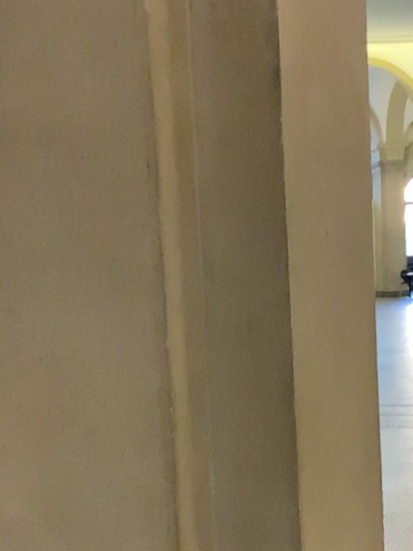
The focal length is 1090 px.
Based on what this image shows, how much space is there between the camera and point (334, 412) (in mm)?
2347

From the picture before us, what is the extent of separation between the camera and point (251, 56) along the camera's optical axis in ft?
6.77

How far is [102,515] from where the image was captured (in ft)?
6.61

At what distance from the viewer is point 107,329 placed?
6.54 feet

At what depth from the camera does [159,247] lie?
203 cm

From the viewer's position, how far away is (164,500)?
2.02m

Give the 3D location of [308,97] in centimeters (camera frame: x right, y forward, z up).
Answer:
(21, 230, 37)

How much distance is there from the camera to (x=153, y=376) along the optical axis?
6.58 feet

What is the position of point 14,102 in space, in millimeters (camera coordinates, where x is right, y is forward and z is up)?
(-348, 2047, 311)

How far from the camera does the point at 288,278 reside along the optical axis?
6.82ft

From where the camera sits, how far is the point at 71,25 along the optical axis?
6.53 ft
